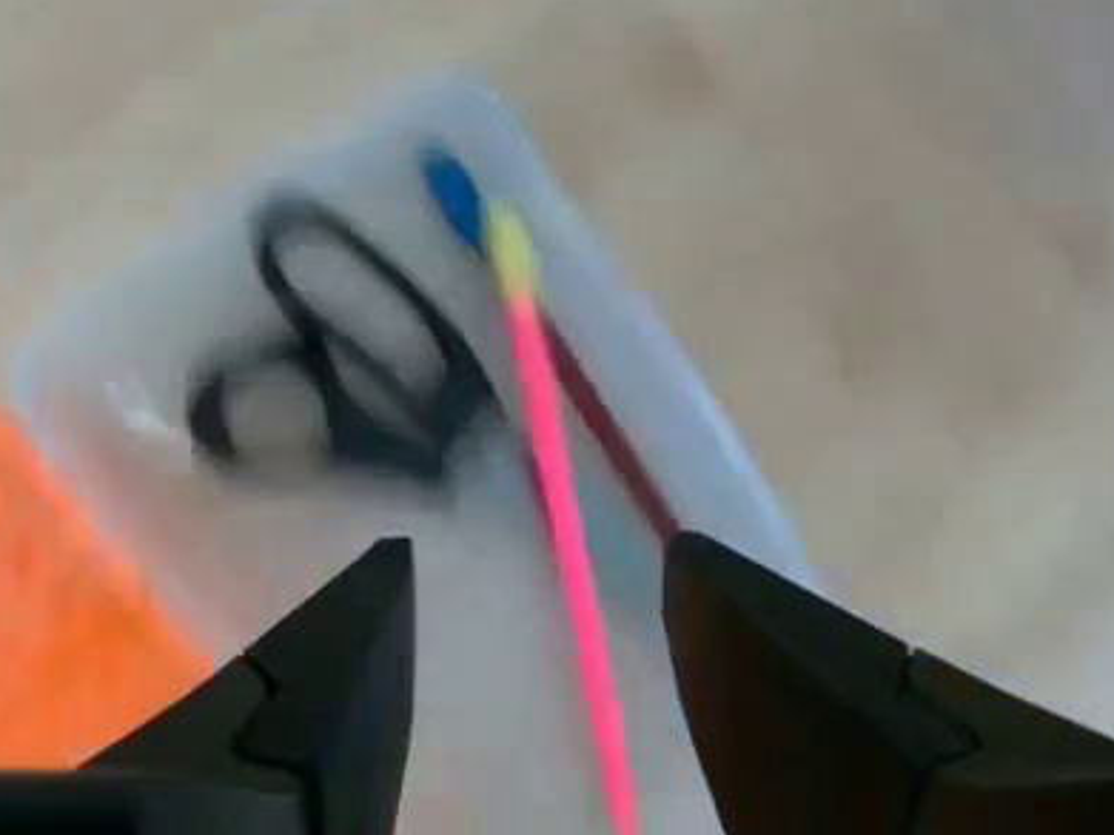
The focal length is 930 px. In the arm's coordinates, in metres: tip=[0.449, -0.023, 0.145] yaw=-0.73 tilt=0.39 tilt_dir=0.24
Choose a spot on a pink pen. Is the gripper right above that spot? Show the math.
Pink pen: pixel (557, 520)
Spot straight below the gripper: (374, 461)
Gap right in the image ≈ 0.049 m
Gap up in the image ≈ -0.016 m
Image right, in the arm's axes = (cos(yaw), sin(yaw)) = (cos(-0.73), sin(-0.73)) = (0.745, -0.667)
Image up, in the arm's axes = (-sin(yaw), cos(yaw)) = (0.667, 0.745)
Move = gap right × image right + gap up × image up = 0.049 × (0.745, -0.667) + (-0.016) × (0.667, 0.745) = (0.026, -0.045) m
Goal = tip + move = (0.449, -0.023) + (0.026, -0.045) = (0.475, -0.068) m
Distance to move = √(0.026² + (-0.045)²) = 0.052 m
Lined up (within 0.02 m)? 0.052 ≥ 0.02, so no
